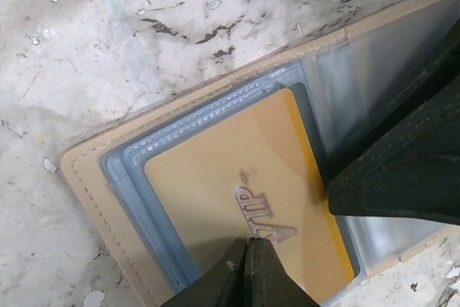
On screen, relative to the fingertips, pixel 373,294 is lower.
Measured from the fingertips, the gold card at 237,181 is 0.023 m away.
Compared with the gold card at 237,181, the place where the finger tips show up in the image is lower.
